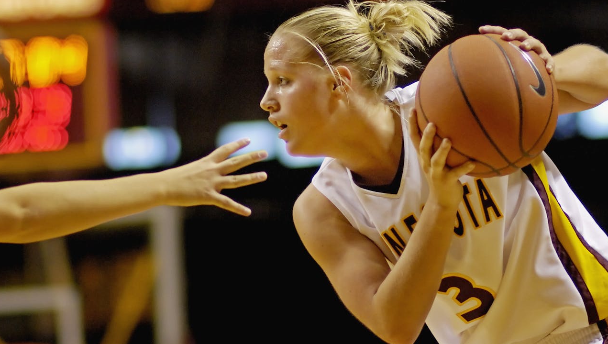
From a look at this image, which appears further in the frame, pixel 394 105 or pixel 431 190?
pixel 394 105

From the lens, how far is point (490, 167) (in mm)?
4105

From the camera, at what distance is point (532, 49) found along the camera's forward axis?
14.3ft

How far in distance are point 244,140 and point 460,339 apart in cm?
102

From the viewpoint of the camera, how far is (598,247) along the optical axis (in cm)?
476

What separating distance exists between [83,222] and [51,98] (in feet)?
33.1

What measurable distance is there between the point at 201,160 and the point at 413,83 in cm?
109

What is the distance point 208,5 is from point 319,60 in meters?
8.63

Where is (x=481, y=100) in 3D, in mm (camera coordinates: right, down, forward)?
(457, -185, 3978)

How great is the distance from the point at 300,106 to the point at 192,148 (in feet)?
42.6

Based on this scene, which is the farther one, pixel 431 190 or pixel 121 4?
pixel 121 4

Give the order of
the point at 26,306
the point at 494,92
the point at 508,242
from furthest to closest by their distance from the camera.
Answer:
the point at 26,306
the point at 508,242
the point at 494,92

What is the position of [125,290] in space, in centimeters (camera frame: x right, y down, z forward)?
(-214, 142, 1854)

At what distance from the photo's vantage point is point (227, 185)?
4473 mm

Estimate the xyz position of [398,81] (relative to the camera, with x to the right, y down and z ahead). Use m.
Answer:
(0.75, -0.72, 12.22)

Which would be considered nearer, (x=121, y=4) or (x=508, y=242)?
(x=508, y=242)

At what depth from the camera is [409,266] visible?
13.4 ft

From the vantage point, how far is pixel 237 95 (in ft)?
57.8

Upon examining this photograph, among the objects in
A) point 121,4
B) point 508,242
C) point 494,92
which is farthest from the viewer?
point 121,4

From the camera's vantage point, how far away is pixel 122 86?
1820 centimetres

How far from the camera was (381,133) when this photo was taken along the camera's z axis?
16.1 ft

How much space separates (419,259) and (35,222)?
100 cm

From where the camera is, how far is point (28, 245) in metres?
18.6
